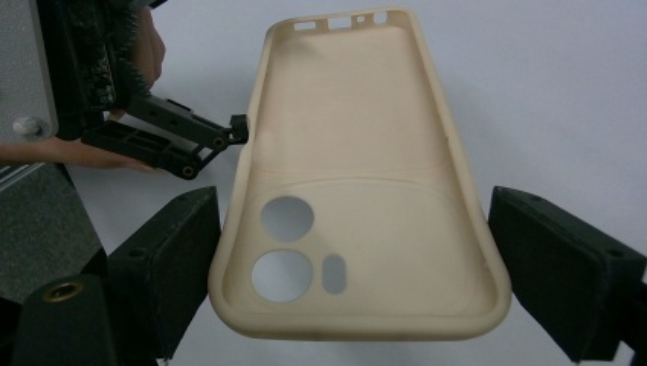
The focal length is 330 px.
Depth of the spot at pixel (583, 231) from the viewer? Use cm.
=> 6.7 cm
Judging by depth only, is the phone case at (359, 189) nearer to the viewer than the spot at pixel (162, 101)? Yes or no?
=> yes
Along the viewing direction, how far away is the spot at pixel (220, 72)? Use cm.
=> 28.5 cm
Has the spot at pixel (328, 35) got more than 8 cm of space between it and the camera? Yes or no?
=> yes
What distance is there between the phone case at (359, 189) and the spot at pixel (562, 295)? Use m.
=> 0.056 m
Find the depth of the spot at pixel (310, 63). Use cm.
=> 17.4 cm
